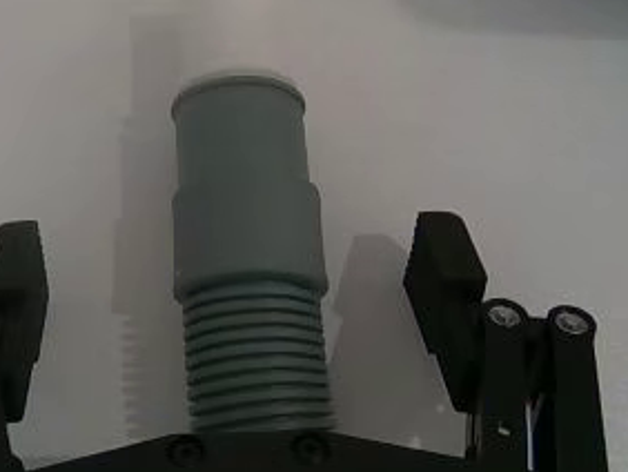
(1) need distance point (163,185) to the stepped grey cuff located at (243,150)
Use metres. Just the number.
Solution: 0.025
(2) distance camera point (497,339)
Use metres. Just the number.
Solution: 0.134
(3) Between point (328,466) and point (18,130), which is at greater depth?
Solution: point (18,130)
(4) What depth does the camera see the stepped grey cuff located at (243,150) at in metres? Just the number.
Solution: 0.118
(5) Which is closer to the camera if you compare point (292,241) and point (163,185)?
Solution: point (292,241)
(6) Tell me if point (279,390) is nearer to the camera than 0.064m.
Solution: No.
